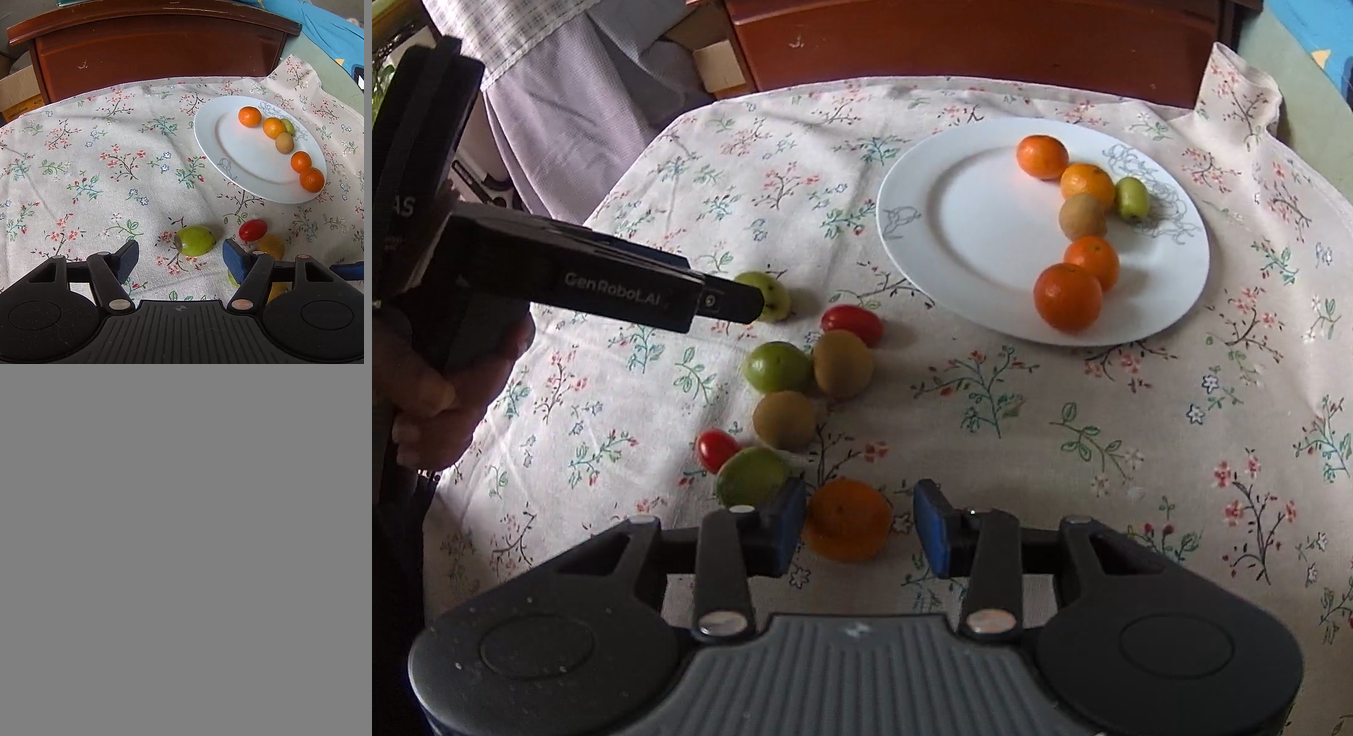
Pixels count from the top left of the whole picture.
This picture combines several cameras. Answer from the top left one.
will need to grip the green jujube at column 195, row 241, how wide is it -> About 1.4 inches
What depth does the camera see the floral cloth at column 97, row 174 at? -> About 8.6 inches
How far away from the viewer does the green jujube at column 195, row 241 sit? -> About 6.7 inches
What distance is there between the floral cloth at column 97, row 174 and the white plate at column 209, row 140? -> About 5.4 inches
